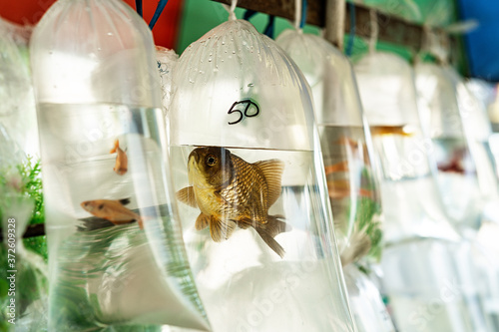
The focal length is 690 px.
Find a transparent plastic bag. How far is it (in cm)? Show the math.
Pixel: (415, 209)
Edges: (377, 52), (443, 329)
Apparent size = sqrt((443 - 377)**2 + (329 - 52)**2) = 285 px
Physical size ~ 43.7 cm
Depth = focal length * physical size / apparent size = 690 * 43.7 / 285 = 105.8 cm
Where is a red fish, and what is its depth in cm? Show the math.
Pixel: (112, 210)
Edges: (81, 203), (141, 218)
Apparent size = sqrt((141 - 81)**2 + (218 - 203)**2) = 62 px
Physical size ~ 5.3 cm
Depth = focal length * physical size / apparent size = 690 * 5.3 / 62 = 59.0 cm
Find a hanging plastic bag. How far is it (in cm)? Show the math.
Pixel: (254, 185)
Edges: (234, 3), (284, 329)
Apparent size = sqrt((284 - 234)**2 + (329 - 3)**2) = 330 px
Physical size ~ 32.4 cm
Depth = focal length * physical size / apparent size = 690 * 32.4 / 330 = 67.7 cm
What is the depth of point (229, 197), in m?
0.66
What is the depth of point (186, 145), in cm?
68.2
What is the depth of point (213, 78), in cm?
68.4
